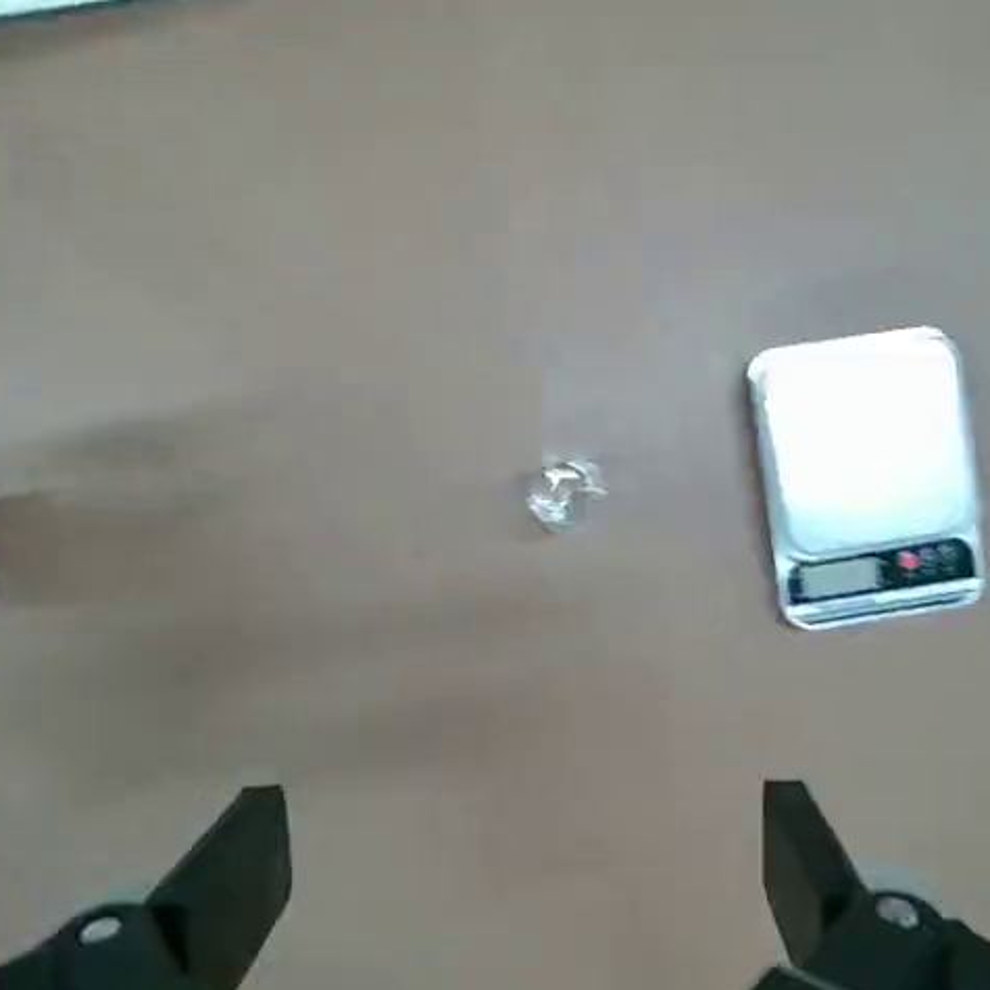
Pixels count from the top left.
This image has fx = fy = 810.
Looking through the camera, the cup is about 23.4 in away.
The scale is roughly 5.9 in across.
